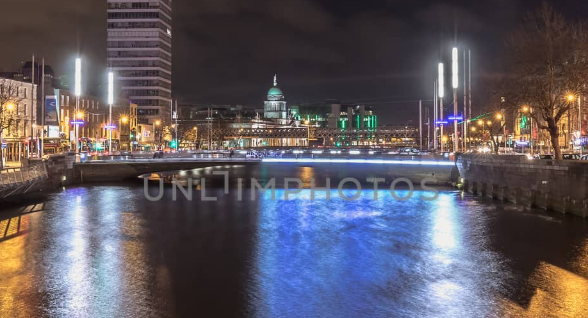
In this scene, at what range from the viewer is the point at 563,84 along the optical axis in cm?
5715

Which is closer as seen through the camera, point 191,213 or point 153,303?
point 153,303

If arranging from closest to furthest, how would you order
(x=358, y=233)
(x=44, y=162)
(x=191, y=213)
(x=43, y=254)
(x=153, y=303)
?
(x=153, y=303) → (x=43, y=254) → (x=358, y=233) → (x=191, y=213) → (x=44, y=162)

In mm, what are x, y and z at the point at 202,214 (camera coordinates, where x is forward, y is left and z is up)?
(43568, 5875, -3556)

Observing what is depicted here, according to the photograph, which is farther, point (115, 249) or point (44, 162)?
point (44, 162)

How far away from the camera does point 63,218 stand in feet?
133

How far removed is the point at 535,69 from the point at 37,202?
137 feet

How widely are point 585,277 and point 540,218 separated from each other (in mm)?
20315

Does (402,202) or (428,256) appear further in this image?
(402,202)

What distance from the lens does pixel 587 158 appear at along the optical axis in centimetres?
6294

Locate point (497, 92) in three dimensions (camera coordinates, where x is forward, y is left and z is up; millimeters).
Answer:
(67719, -19973, 6473)

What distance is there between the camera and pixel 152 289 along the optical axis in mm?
19692

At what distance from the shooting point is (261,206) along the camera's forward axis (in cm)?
4973

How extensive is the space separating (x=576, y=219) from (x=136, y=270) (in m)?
28.2

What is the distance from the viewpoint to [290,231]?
35.4m

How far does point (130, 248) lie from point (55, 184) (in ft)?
146

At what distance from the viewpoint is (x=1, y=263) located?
948 inches

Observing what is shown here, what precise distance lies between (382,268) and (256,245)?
7.39 meters

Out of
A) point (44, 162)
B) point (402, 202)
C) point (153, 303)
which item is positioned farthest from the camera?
point (44, 162)

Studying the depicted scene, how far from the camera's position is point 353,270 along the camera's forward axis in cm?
2374

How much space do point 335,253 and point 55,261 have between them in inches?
425

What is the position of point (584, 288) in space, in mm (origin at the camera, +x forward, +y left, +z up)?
(20552, -8751, -3897)

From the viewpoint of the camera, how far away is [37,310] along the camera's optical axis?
16.7 m
